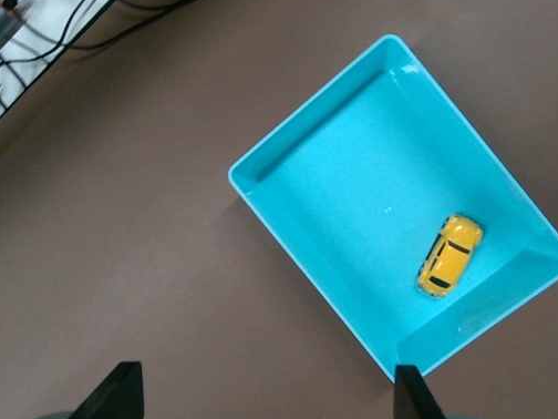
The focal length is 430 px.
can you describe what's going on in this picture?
a bright blue tray sits at an angle on a plain brown surface, with a yellow toy car inside it. two dark gripper fingers poke in at the bottom edge, and some black cables cross a white area in the top left corner.
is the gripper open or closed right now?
it's open
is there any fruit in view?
no, none
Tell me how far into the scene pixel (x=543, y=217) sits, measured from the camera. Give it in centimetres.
roughly 43.9 centimeters
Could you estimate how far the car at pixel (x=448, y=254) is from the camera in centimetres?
roughly 51.8 centimeters
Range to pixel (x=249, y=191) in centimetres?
roughly 52.8 centimeters
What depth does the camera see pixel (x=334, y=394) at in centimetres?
roughly 58.7 centimeters
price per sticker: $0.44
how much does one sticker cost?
one sticker costs $0.44.
